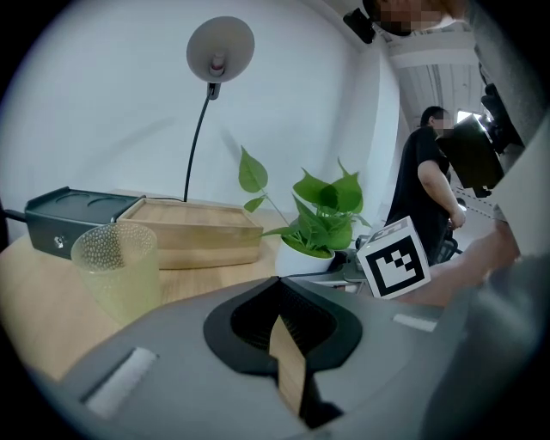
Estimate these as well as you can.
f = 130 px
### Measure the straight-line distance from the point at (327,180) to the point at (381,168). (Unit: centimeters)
38.8 centimeters

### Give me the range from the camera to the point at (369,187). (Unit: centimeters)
72.8 centimeters

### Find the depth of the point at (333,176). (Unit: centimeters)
87.5 centimeters

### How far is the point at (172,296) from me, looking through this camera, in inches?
4.8 inches

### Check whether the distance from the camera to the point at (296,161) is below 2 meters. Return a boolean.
true

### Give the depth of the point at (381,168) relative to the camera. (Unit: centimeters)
70.1 centimeters

